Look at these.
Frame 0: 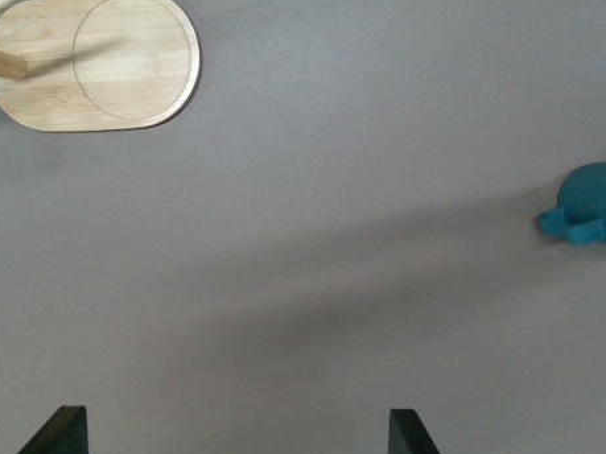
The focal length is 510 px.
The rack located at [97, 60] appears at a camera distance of 49.4 cm.
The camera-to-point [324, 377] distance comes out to 56.2 cm.
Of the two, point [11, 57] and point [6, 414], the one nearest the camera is point [11, 57].
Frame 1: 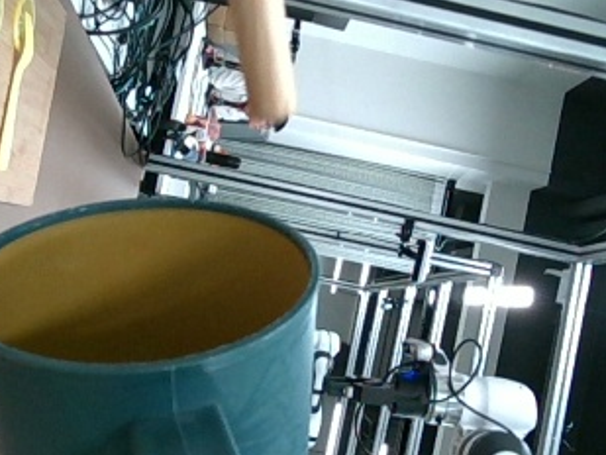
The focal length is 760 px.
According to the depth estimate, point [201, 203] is 20.1 cm from the camera.
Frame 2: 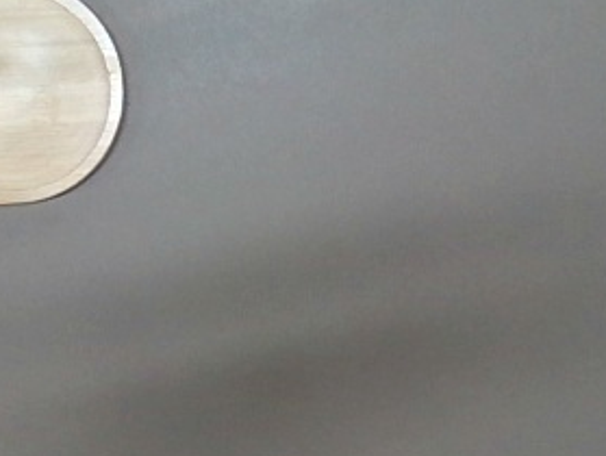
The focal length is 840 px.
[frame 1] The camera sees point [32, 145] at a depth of 86.1 cm.
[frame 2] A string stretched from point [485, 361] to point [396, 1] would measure 23.4 cm.
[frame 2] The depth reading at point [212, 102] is 51.7 cm.
